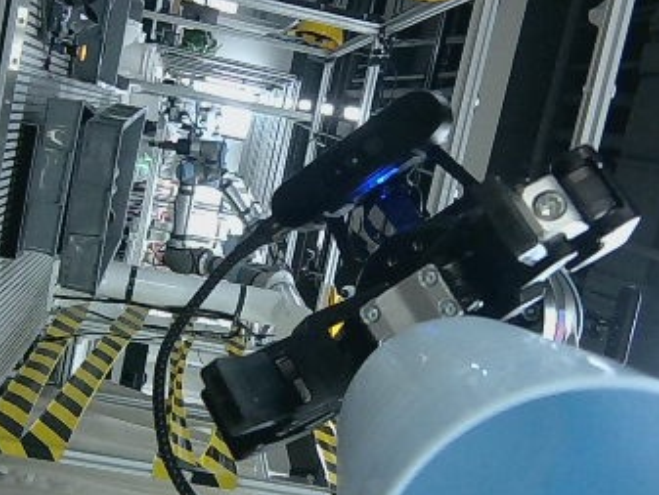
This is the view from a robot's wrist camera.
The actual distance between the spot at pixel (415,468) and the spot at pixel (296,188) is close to 25 centimeters.
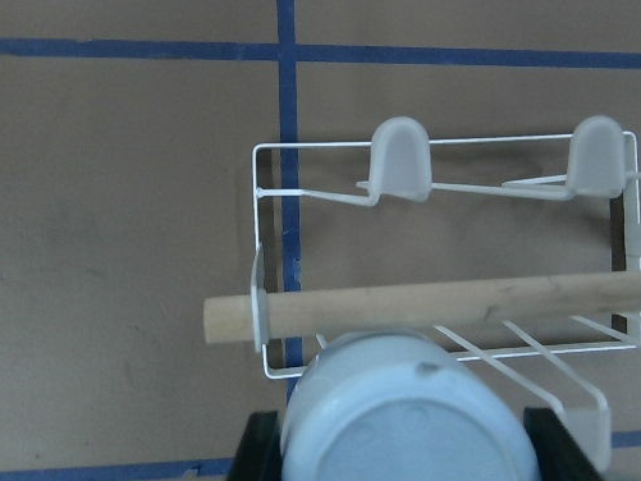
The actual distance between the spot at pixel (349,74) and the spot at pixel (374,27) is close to 3 centimeters.
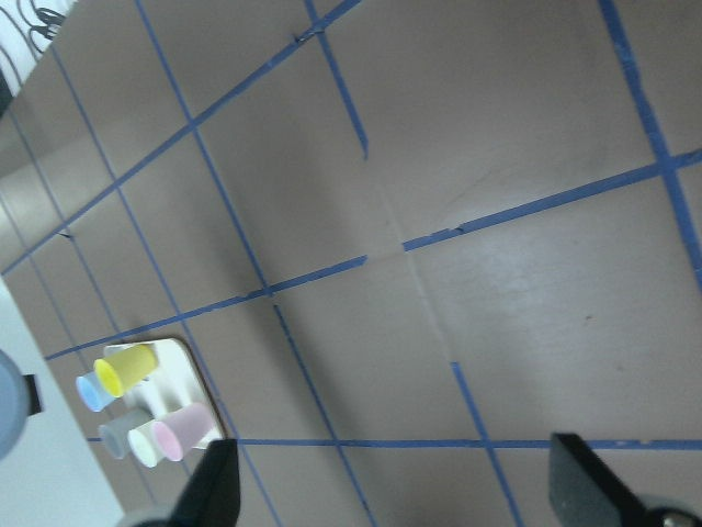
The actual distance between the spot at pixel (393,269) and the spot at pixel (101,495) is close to 125 centimeters.
